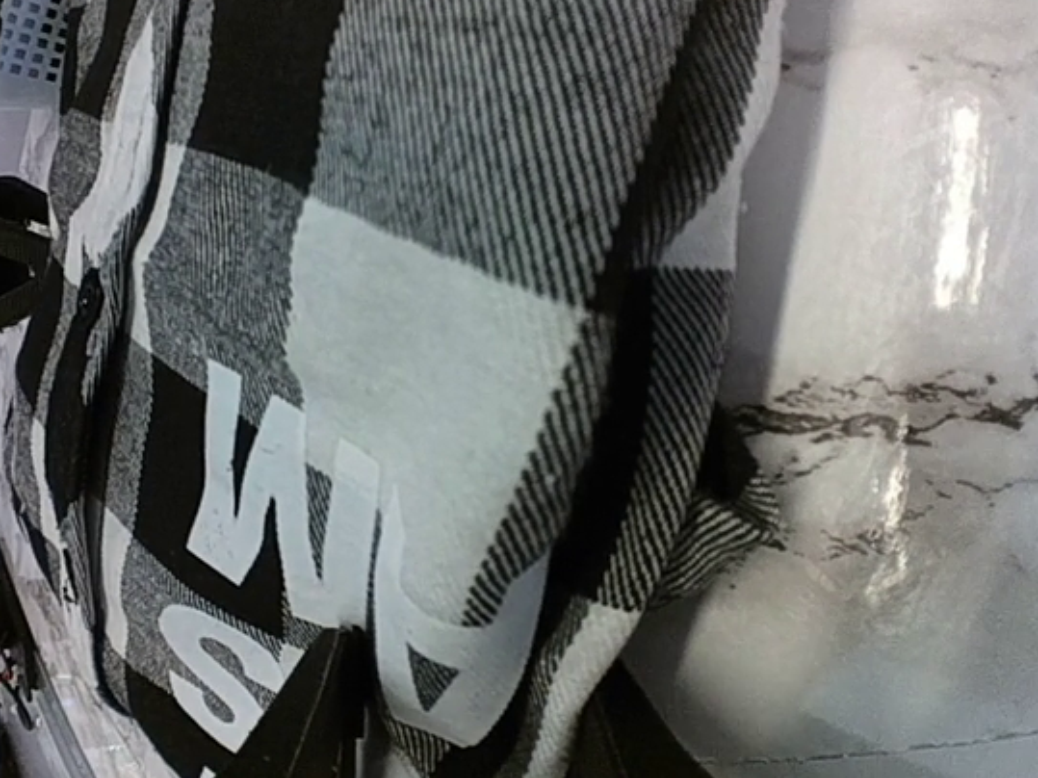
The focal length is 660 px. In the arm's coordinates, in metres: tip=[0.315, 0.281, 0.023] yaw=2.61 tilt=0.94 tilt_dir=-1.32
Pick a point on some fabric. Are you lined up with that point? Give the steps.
Fabric: pixel (368, 363)
Going straight down, the gripper lands at: (511, 634)
Offset right in the image ≈ 0.016 m (measured in the arm's xy plane; from this camera angle, the point appears left of the landing spot)
Offset up in the image ≈ 0.043 m
Image right, in the arm's axes = (cos(yaw), sin(yaw)) = (cos(2.61), sin(2.61)) = (-0.862, 0.507)
Image up, in the arm's axes = (-sin(yaw), cos(yaw)) = (-0.507, -0.862)
Move = offset right · image right + offset up · image up = 0.016 · (-0.862, 0.507) + 0.043 · (-0.507, -0.862) = (-0.036, -0.029) m
Goal = tip + move = (0.315, 0.281) + (-0.036, -0.029) = (0.279, 0.252) m
Length of the move = √((-0.036)² + (-0.029)²) = 0.046 m
Lined up (within 0.02 m)? 0.046 ≥ 0.02, so no
